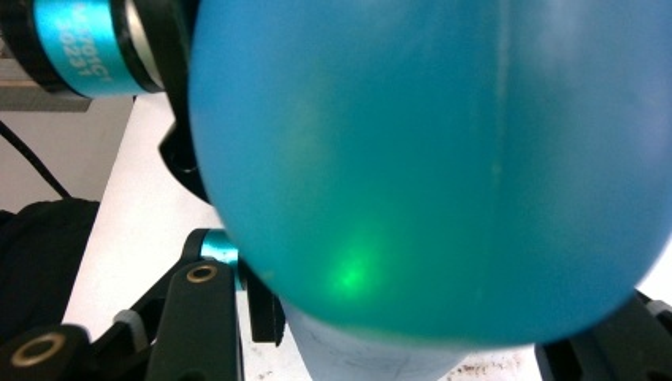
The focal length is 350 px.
Need depth of the surface at (57, 116) from the camera. Measure in cm. 128.3 centimeters.
Where along the depth axis is the surface at (78, 157), counting from the camera (cm)? 117.9 centimeters.
How far from the camera would you say the surface at (64, 124) is (cm)? 126.0 centimeters.
Along the viewing direction, how far away is the surface at (152, 107) (cm)? 30.1 centimeters.
Tell me the distance from the viewpoint to the surface at (146, 224). Measure in cm. 24.1 centimeters.
how far apart the surface at (152, 107) and the surface at (78, 157)
Measure in cm. 114.0 centimeters.
Estimate, in the real 3D scene, the distance from the surface at (64, 124) to the surface at (146, 224). Measure in cm. 136.5 centimeters.
